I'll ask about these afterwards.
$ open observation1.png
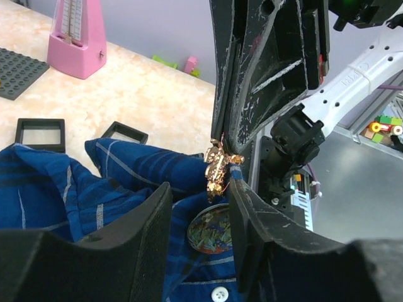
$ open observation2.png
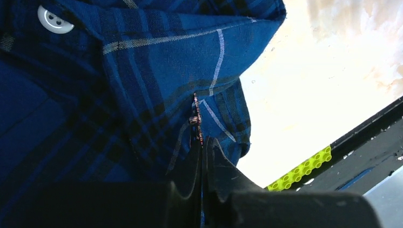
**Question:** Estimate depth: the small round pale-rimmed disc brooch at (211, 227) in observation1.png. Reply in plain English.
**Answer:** The estimated depth of the small round pale-rimmed disc brooch at (211, 227) in observation1.png from the camera is 15.9 cm.

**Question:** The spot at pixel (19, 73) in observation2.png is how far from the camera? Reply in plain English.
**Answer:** The estimated depth of the spot at pixel (19, 73) in observation2.png from the camera is 10.9 cm.

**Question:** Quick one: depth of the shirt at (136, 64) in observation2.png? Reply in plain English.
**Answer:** Judging by eye, the shirt at (136, 64) in observation2.png is 10.4 cm from the camera.

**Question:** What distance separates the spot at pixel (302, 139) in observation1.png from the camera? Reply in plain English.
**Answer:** The spot at pixel (302, 139) in observation1.png lies at roughly 45.8 cm from the camera.

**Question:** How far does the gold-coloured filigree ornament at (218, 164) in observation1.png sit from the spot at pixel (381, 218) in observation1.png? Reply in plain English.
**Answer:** The straight-line distance between the spot at pixel (381, 218) in observation1.png and the gold-coloured filigree ornament at (218, 164) in observation1.png is 59.7 cm.

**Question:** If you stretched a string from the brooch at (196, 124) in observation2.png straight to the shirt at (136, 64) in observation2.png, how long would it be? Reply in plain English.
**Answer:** Straight-line distance, the brooch at (196, 124) in observation2.png to the shirt at (136, 64) in observation2.png: 5.2 cm.

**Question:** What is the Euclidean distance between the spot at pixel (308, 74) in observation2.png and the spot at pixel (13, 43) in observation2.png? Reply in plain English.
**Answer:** The distance separating the spot at pixel (308, 74) in observation2.png and the spot at pixel (13, 43) in observation2.png is roughly 20.6 cm.

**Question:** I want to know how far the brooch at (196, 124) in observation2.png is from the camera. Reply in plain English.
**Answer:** Measured from the camera, the brooch at (196, 124) in observation2.png is 13.9 cm away.

